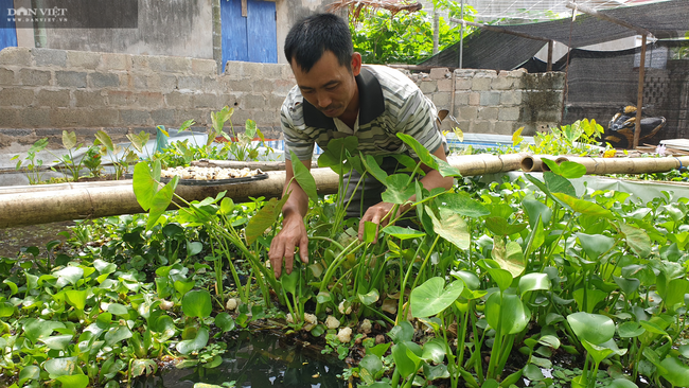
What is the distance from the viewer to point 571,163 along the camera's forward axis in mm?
1137

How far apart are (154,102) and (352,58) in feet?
15.0

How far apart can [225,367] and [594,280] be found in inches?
37.8

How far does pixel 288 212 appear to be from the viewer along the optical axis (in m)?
1.55

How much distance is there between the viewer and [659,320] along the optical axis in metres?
1.01

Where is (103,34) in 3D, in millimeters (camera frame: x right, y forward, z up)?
(-2876, 5539, 1903)

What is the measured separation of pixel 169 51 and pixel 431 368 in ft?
19.4

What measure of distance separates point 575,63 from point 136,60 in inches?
227

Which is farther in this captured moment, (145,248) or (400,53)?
(400,53)

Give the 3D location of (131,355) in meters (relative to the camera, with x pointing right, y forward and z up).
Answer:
(-0.53, 1.16, -0.41)

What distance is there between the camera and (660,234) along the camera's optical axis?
1.19 m

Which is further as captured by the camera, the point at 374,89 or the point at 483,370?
the point at 374,89

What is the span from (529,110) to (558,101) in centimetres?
39

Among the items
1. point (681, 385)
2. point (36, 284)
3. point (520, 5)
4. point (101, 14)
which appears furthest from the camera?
point (520, 5)

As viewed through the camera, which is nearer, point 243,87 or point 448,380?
point 448,380

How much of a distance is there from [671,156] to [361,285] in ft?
12.9

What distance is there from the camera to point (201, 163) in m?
2.91

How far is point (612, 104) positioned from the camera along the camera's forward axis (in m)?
6.34

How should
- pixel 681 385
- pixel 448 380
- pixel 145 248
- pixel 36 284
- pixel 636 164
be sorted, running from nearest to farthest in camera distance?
pixel 681 385, pixel 448 380, pixel 36 284, pixel 145 248, pixel 636 164

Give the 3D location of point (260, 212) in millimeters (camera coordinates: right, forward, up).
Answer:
(-234, 1287, -51)

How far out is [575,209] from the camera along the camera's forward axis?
3.32 feet

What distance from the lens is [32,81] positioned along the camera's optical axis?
4680mm

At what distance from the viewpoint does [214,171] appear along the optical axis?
2.16 m
